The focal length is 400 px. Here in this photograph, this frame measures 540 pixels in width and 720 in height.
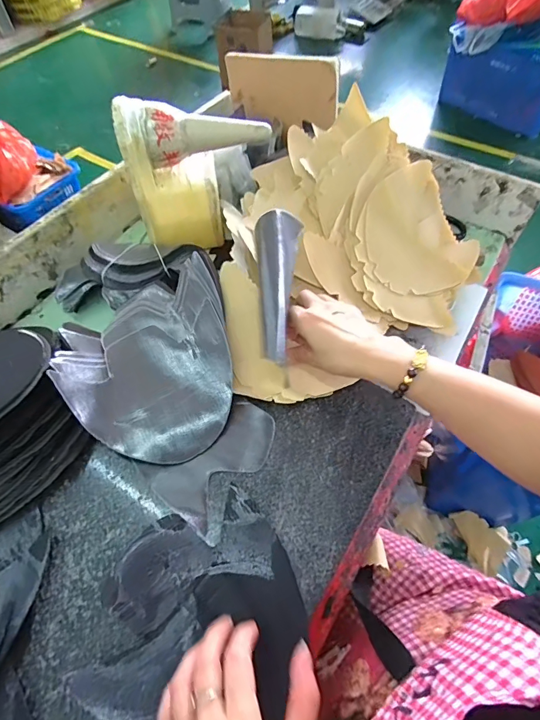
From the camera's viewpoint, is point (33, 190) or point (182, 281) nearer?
point (182, 281)

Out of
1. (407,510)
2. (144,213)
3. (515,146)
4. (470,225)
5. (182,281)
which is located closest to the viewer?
(182,281)

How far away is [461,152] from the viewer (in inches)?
93.26

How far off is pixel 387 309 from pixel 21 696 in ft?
1.641

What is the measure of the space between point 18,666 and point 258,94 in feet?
2.636

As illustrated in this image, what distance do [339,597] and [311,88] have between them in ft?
2.275

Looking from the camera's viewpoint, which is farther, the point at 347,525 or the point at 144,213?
the point at 144,213

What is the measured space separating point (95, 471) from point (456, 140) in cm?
268.6

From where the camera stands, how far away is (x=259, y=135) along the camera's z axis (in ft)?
1.690

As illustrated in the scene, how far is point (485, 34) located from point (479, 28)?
5.3 centimetres

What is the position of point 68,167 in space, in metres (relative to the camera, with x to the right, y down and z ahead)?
(-0.873, -0.835, 1.752)

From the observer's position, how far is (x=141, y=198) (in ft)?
1.729

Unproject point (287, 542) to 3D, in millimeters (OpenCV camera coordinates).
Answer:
(16, 166, 370)

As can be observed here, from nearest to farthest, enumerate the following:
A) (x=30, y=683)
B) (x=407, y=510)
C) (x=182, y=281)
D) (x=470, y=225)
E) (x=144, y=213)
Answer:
(x=30, y=683) < (x=182, y=281) < (x=144, y=213) < (x=470, y=225) < (x=407, y=510)

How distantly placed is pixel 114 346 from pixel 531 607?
17.20 inches

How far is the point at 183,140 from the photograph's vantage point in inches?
19.65

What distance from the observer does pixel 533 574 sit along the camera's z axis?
103.7 centimetres

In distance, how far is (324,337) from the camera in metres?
0.399

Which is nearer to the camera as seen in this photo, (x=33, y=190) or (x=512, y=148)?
(x=33, y=190)

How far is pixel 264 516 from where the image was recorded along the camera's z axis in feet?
1.250

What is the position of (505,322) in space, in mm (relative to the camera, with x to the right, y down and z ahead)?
(447, -72, 768)

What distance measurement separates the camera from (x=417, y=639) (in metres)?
0.356

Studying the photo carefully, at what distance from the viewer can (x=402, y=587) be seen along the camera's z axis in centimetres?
44.0
